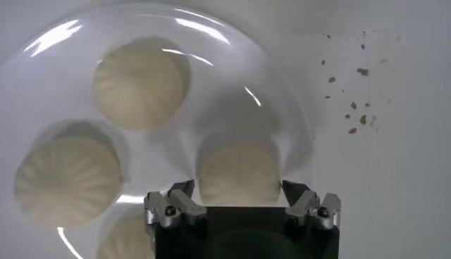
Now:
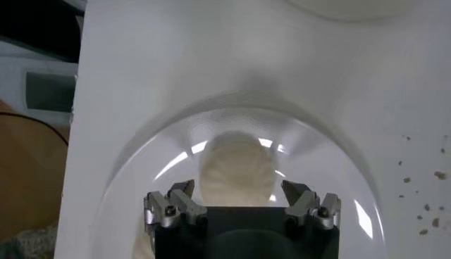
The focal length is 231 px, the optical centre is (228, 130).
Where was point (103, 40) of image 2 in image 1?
out of view
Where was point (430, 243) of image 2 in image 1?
[360, 141]
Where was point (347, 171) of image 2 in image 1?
[268, 73]
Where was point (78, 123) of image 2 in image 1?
out of view
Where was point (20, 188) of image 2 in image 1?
out of view
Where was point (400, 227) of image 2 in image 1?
[330, 129]
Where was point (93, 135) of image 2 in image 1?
out of view
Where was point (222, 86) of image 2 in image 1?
out of view
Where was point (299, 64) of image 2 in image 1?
out of view
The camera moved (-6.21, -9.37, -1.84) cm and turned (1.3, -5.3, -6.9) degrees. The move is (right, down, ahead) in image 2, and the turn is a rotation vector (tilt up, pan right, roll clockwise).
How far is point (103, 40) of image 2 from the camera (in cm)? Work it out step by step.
Match in image 1: out of view, so can't triangulate
Depth by eye ≈ 26.7 cm
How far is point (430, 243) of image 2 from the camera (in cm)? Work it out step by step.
Match in image 1: (360, 141)
Lens distortion: small
Without the rotation = (360, 141) rotated by (-1.3, 5.3, 6.9) degrees = (387, 165)
Parallax in y = 165 - 243 = -78 px
Pixels from centre = 165 - 130 = 35 px
Depth = (focal length * move down - pixels from centre * move ahead) / parallax = (231 * (-9.37) - 35 * (-1.84)) / (-78) = (-2164.47 - (-64.4)) / (-78) = -2100.07 / (-78) = 26.9 cm
